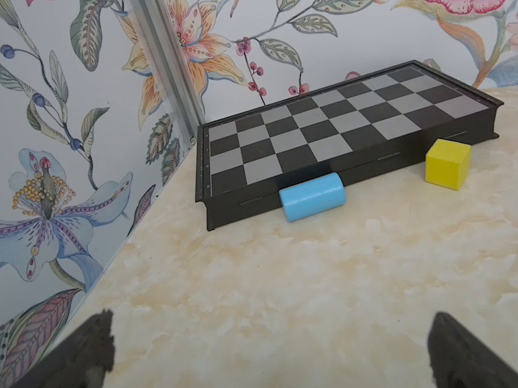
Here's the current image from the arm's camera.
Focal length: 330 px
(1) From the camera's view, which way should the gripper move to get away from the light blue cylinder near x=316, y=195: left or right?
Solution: left
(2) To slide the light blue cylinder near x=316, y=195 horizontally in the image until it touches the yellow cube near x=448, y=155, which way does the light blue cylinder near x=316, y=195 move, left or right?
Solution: right
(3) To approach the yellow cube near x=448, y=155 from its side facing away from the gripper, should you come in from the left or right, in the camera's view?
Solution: right
